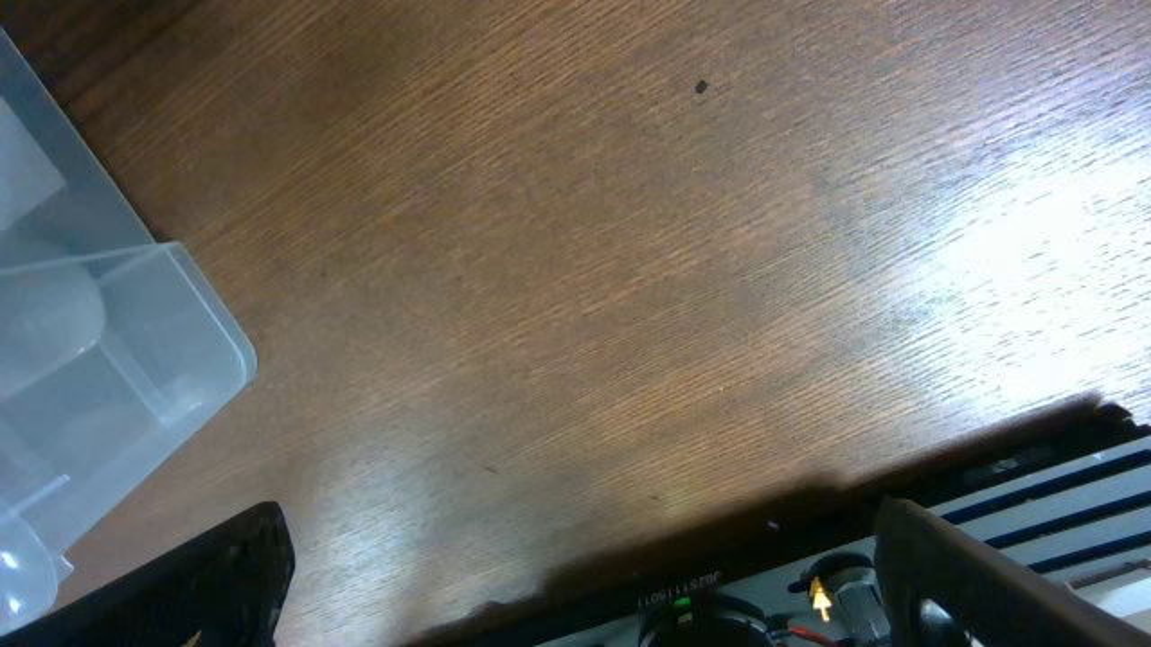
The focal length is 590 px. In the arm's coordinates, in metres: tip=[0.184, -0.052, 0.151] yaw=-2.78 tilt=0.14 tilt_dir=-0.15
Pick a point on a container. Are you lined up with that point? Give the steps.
Container: at (126, 347)
Going straight down, the gripper lands at: (619, 270)
Error right in the picture: about -0.245 m
Error up in the picture: about -0.049 m
Picture right, in the arm's axes = (cos(yaw), sin(yaw)) = (cos(-2.78), sin(-2.78)) = (-0.935, -0.354)
Picture up, in the arm's axes = (-sin(yaw), cos(yaw)) = (0.354, -0.935)
Move = error right * picture right + error up * picture up = -0.245 * (-0.935, -0.354) + (-0.049) * (0.354, -0.935) = (0.212, 0.133) m
New position = tip + move = (0.184, -0.052) + (0.212, 0.133) = (0.396, 0.081) m
Distance to move = sqrt(0.212^2 + 0.133^2) = 0.250 m
Lined up (within 0.02 m)? 0.250 >= 0.02, so no
